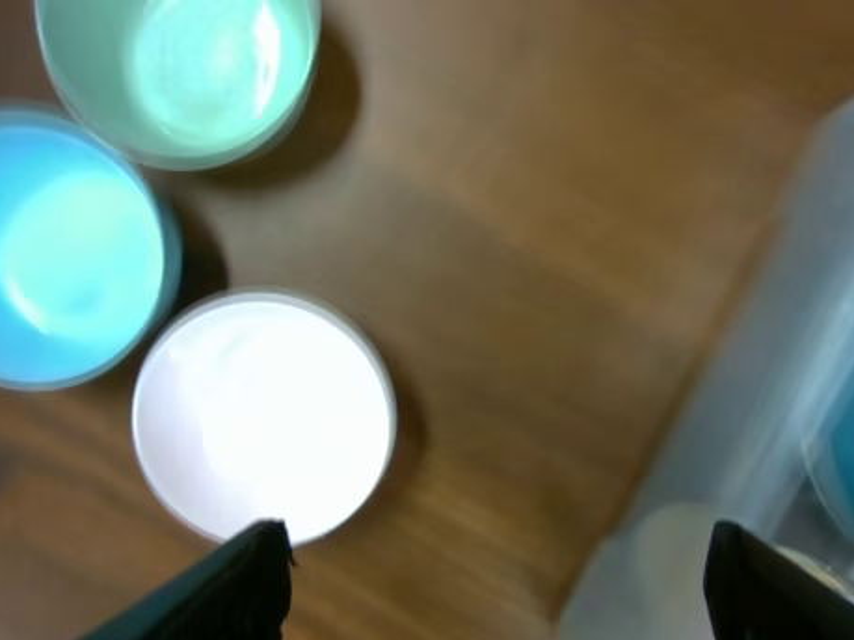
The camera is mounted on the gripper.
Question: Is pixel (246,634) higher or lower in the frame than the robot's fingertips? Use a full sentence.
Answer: In the frame, pixel (246,634) appears lower than the robot's fingertips.

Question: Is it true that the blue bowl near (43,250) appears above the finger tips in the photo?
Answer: Yes.

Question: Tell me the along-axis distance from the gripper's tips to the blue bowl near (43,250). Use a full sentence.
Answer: The along-axis distance from the fingertips to the blue bowl near (43,250) works out to 22.1 cm.

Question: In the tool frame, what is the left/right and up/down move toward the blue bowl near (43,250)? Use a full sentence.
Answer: The in-plane displacement from the gripper axis to the blue bowl near (43,250) amounts to 23.4 cm to the left and 2.2 cm down.

